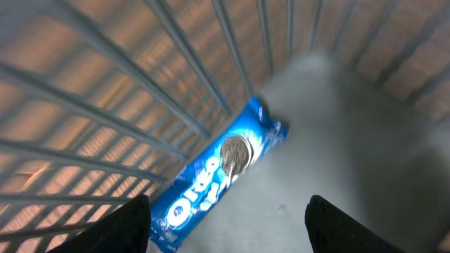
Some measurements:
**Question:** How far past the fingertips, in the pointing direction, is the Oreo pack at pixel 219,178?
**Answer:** 13 centimetres.

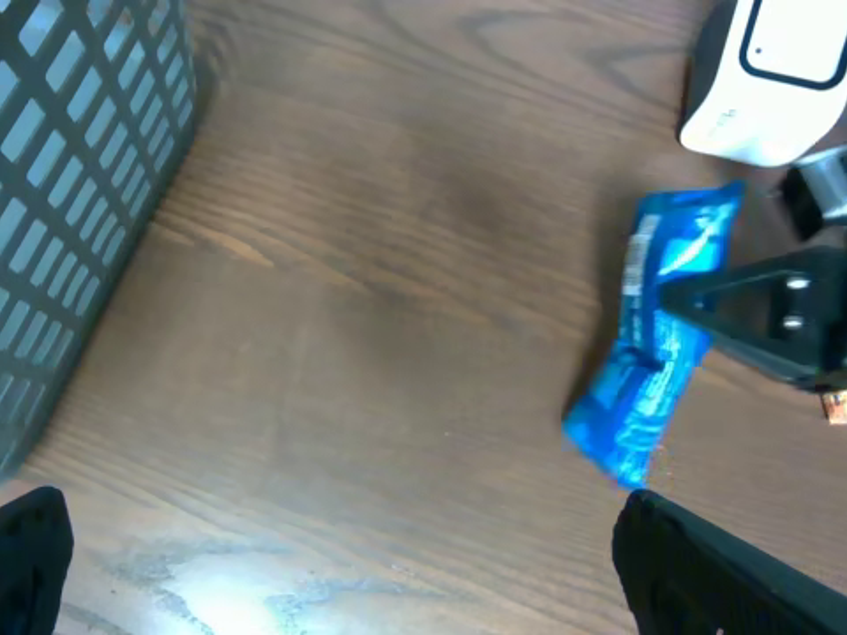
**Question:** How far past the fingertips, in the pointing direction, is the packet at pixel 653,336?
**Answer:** 23 centimetres.

